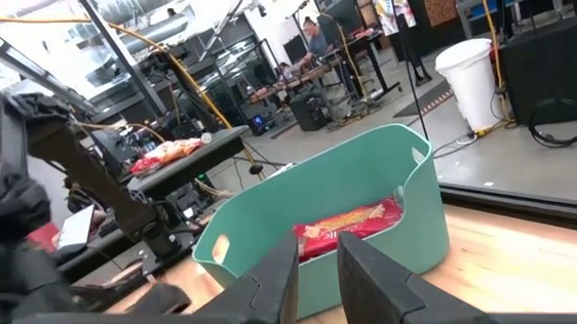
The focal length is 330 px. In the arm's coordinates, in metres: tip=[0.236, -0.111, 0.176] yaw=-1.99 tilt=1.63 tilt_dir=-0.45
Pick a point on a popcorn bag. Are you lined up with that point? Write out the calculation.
Popcorn bag: at (372, 218)
Where the gripper would land, going straight down: below the picture
Offset right in the picture ≈ 0.032 m
Offset up in the picture ≈ 0.297 m
Picture right, in the arm's axes = (cos(yaw), sin(yaw)) = (cos(-1.99), sin(-1.99)) = (-0.407, -0.913)
Picture up, in the arm's axes = (-sin(yaw), cos(yaw)) = (0.913, -0.407)
Move = offset right × picture right + offset up × picture up = 0.032 × (-0.407, -0.913) + 0.297 × (0.913, -0.407) = (0.258, -0.150) m
Goal = tip + move = (0.236, -0.111) + (0.258, -0.150) = (0.494, -0.261) m
Distance to move = √(0.258² + (-0.150)²) = 0.298 m
Lined up (within 0.02 m)? 0.298 ≥ 0.02, so no
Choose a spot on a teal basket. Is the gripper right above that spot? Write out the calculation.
Teal basket: at (377, 167)
Where the gripper would land, going straight down: below the picture
Offset right in the picture ≈ 0.071 m
Offset up in the picture ≈ 0.350 m
Picture right, in the arm's axes = (cos(yaw), sin(yaw)) = (cos(-1.99), sin(-1.99)) = (-0.407, -0.913)
Picture up, in the arm's axes = (-sin(yaw), cos(yaw)) = (0.913, -0.407)
Move = offset right × picture right + offset up × picture up = 0.071 × (-0.407, -0.913) + 0.350 × (0.913, -0.407) = (0.291, -0.207) m
Goal = tip + move = (0.236, -0.111) + (0.291, -0.207) = (0.527, -0.318) m
Distance to move = √(0.291² + (-0.207)²) = 0.357 m
Lined up (within 0.02 m)? 0.357 ≥ 0.02, so no
